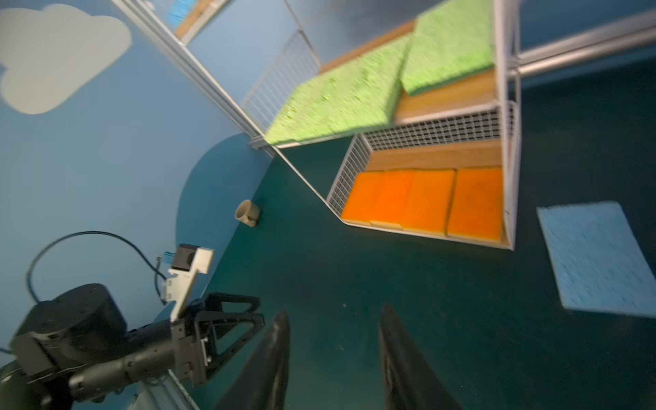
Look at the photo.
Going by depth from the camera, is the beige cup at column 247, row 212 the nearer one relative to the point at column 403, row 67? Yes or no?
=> no
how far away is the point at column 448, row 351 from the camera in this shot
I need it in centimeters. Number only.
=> 30.4
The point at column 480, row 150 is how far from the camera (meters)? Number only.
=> 0.424
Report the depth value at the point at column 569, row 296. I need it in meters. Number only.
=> 0.261
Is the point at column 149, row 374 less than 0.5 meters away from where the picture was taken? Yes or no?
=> yes
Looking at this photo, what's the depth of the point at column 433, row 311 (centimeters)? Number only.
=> 33.8
